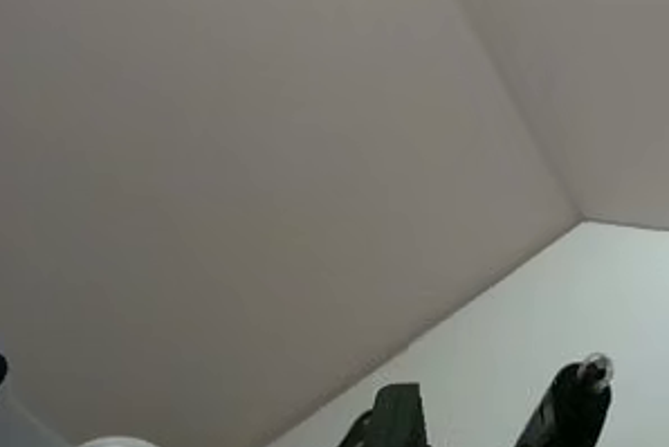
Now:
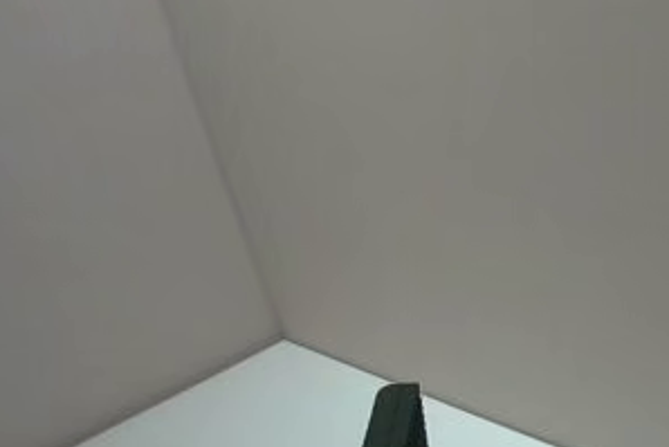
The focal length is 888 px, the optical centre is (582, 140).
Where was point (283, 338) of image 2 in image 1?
[583, 219]
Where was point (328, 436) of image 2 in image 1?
[641, 274]
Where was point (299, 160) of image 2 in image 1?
[574, 67]
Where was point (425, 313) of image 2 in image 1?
out of view
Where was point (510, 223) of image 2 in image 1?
out of view
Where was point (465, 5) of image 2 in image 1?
out of view
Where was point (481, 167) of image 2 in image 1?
out of view
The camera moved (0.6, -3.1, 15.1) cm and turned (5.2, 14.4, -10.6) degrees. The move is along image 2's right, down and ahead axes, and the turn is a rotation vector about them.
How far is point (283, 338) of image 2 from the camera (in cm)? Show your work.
In image 1: (583, 219)
Lens distortion: small
With the camera's turn undone = (583, 219) rotated by (-5.2, -14.4, 10.6) degrees = (332, 283)
Parallax in y = 283 - 338 = -55 px
Pixels from centre = 283 - 140 = 143 px
Depth = (focal length · move down - pixels from centre · move ahead) / parallax = (888 · (-3.1) - 143 · 15.1) / (-55) = (-2752.8 - 2159.3) / (-55) = -4912.1 / (-55) = 89.3 cm
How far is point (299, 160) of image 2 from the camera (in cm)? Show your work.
In image 1: (574, 67)
Lens distortion: small
With the camera's turn undone = (574, 67) rotated by (-5.2, -14.4, 10.6) degrees = (354, 125)
Parallax in x = 354 - 299 = 55 px
Pixels from centre = 354 - 582 = -228 px
Depth = (focal length · move right - pixels from centre · move ahead) / parallax = (888 · 0.6 - (-228) · 15.1) / 55 = (532.8 - (-3442.8)) / 55 = 3975.6 / 55 = 72.3 cm
